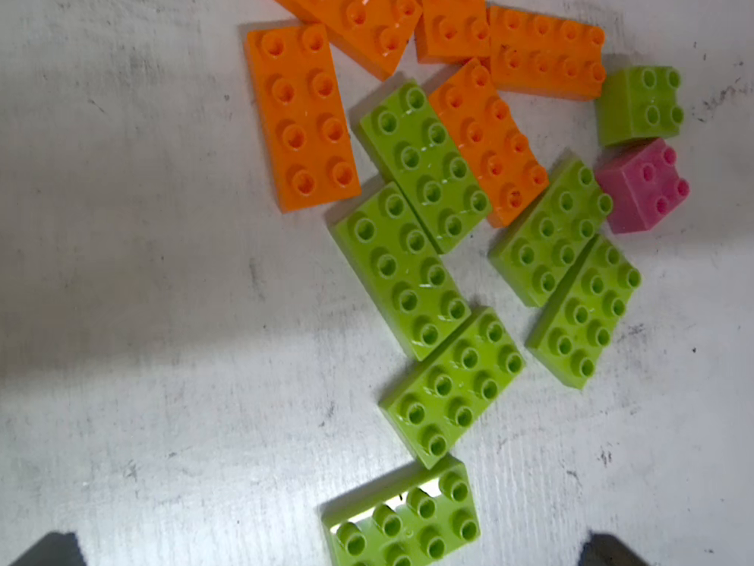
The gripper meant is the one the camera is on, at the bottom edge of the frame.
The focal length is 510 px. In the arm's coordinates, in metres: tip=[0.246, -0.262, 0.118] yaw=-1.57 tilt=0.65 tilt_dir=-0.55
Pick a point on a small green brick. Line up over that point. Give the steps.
Small green brick: pixel (640, 105)
Going straight down, the gripper lands at: (228, 435)
Offset right in the picture ≈ 0.184 m
Offset up in the picture ≈ 0.132 m
Picture right, in the arm's axes = (cos(yaw), sin(yaw)) = (cos(-1.57), sin(-1.57)) = (0.001, -1.000)
Picture up, in the arm's axes = (-sin(yaw), cos(yaw)) = (1.000, 0.001)
Move = offset right × picture right + offset up × picture up = 0.184 × (0.001, -1.000) + 0.132 × (1.000, 0.001) = (0.132, -0.184) m
New position = tip + move = (0.246, -0.262) + (0.132, -0.184) = (0.378, -0.446) m
Distance to move = √(0.132² + (-0.184)²) = 0.226 m
Lined up before the move (within 0.02 m)? 0.226 ≥ 0.02, so no
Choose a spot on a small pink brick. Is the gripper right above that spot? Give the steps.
Small pink brick: pixel (640, 185)
Going straight down, the gripper lands at: (228, 435)
Offset right in the picture ≈ 0.184 m
Offset up in the picture ≈ 0.097 m
Picture right, in the arm's axes = (cos(yaw), sin(yaw)) = (cos(-1.57), sin(-1.57)) = (0.001, -1.000)
Picture up, in the arm's axes = (-sin(yaw), cos(yaw)) = (1.000, 0.001)
Move = offset right × picture right + offset up × picture up = 0.184 × (0.001, -1.000) + 0.097 × (1.000, 0.001) = (0.097, -0.184) m
New position = tip + move = (0.246, -0.262) + (0.097, -0.184) = (0.343, -0.446) m
Distance to move = √(0.097² + (-0.184)²) = 0.208 m
Lined up (within 0.02 m)? 0.208 ≥ 0.02, so no
